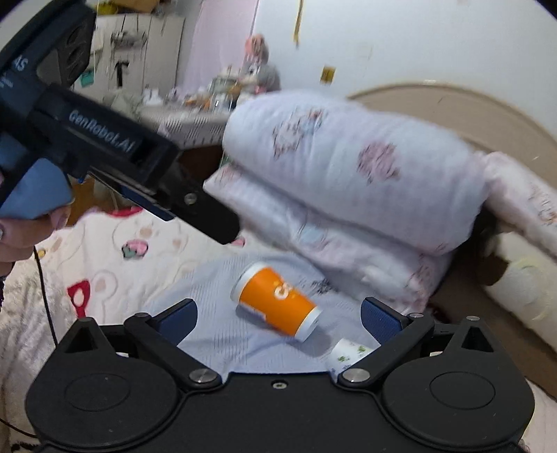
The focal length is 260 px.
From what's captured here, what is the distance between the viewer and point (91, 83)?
5.273 feet

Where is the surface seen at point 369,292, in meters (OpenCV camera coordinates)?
(0.171, 0.095, 0.466)

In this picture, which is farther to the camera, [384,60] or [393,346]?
[384,60]

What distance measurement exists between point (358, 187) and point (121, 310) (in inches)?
17.99

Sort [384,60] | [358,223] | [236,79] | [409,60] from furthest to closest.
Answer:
[236,79] → [384,60] → [409,60] → [358,223]

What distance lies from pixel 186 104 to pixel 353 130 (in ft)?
5.283

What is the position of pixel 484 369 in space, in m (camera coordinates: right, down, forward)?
(0.056, 0.035, 0.047)

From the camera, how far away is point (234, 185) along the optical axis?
0.631 m

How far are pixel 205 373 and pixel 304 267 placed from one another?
0.486m

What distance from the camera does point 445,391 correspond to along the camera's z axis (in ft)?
0.148

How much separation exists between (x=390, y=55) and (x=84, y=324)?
117.2 centimetres

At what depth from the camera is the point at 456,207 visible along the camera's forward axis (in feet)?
1.059

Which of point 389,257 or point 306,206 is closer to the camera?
point 389,257

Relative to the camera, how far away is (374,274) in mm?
441

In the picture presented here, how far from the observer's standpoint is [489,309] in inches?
15.18

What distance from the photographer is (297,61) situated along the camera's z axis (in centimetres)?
114.2

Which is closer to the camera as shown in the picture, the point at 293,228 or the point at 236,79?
the point at 293,228

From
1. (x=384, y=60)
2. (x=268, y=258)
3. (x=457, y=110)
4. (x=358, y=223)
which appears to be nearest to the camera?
(x=358, y=223)

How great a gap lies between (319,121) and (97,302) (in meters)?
0.542

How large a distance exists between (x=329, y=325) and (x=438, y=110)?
2.590 ft

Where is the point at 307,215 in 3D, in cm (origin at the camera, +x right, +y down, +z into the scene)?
(6.1, -5.7, 56.6)

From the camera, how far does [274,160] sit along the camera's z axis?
521 mm

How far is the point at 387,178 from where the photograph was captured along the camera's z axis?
37.6 cm
